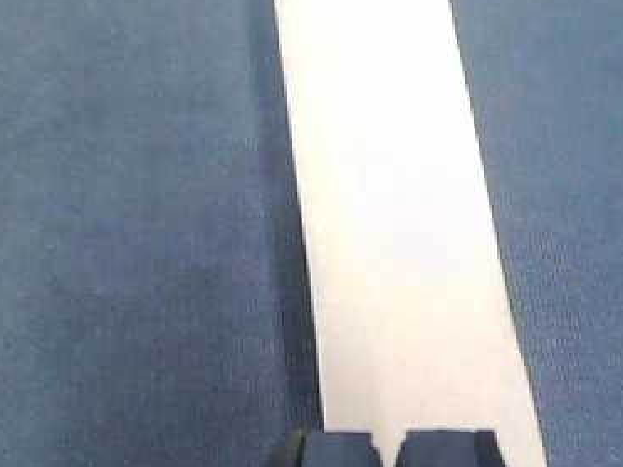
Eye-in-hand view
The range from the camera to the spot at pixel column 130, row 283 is 0.40 metres.
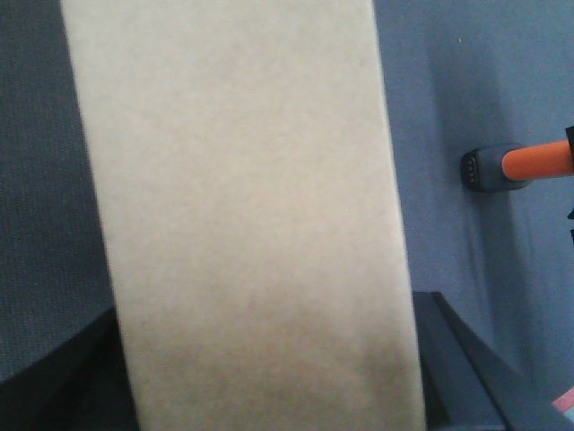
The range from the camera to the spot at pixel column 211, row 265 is 0.07 metres.
